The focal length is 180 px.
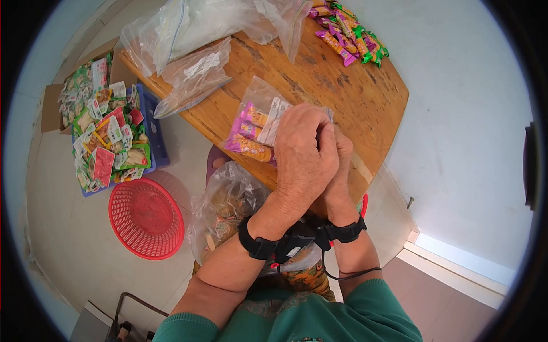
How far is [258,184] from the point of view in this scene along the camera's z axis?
29.6cm

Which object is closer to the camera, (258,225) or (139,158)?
(258,225)

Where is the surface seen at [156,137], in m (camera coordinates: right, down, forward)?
(-0.454, -0.117, 0.589)

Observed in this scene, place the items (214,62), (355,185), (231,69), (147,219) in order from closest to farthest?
(214,62), (231,69), (355,185), (147,219)

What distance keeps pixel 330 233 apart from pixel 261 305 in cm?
17.5

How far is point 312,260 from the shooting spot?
11.89 inches

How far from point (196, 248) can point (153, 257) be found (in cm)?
50.6

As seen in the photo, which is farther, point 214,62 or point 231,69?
point 231,69

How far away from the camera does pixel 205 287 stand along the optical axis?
20.5 cm

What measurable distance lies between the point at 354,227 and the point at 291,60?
30.1 centimetres

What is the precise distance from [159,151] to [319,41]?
65.8cm

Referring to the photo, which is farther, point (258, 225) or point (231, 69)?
point (231, 69)

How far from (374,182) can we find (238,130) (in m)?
1.03

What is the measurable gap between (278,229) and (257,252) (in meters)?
0.05

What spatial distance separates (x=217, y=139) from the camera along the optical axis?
256mm

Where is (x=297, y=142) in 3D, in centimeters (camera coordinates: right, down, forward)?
(3.0, -2.6, 18.6)

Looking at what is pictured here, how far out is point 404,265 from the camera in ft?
3.21

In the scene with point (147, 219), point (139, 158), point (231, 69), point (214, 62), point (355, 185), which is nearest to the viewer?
point (214, 62)

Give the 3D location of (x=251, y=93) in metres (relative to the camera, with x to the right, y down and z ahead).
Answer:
(-0.030, -0.114, 0.254)

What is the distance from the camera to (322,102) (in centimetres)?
29.5

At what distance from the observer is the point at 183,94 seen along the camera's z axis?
0.699 feet

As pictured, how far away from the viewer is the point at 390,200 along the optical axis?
3.388 feet

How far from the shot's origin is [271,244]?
21.5cm
